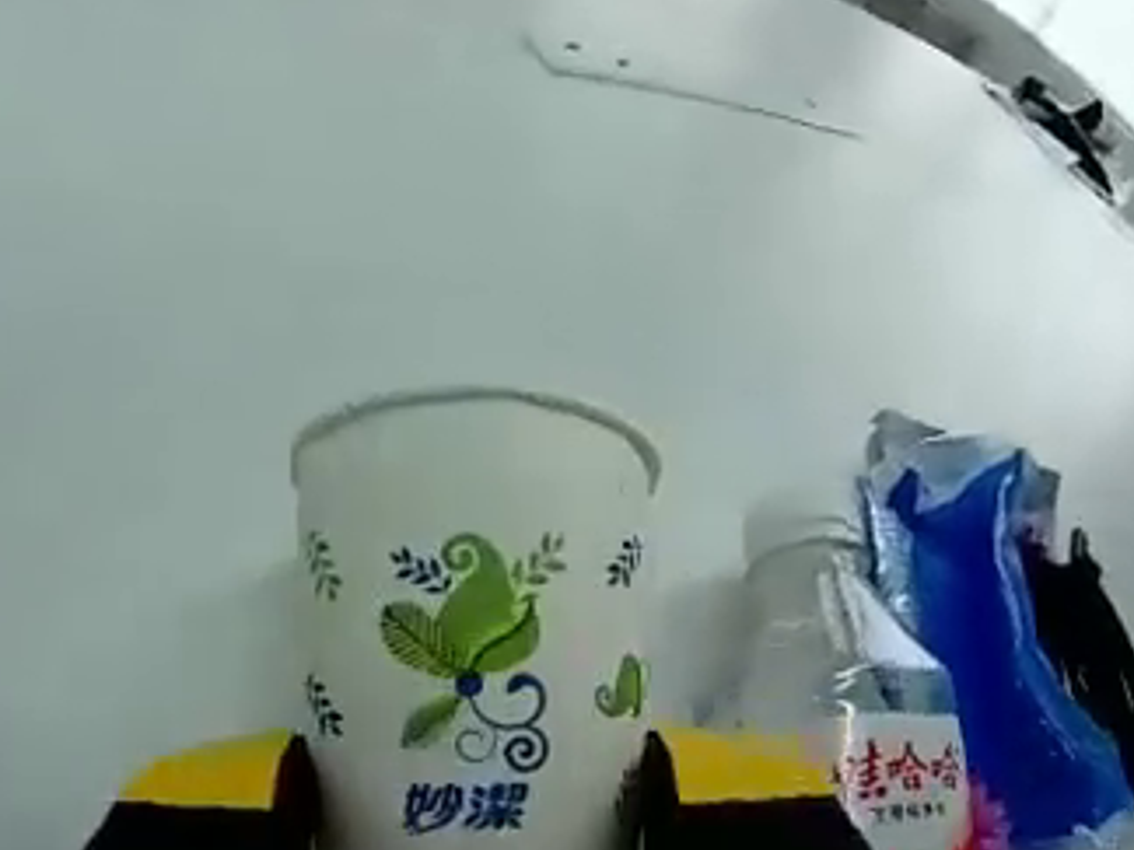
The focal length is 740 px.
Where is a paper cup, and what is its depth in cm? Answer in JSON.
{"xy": [474, 522], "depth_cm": 10.1}
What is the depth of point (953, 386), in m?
0.306
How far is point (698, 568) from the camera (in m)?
0.195
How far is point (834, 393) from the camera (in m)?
0.267
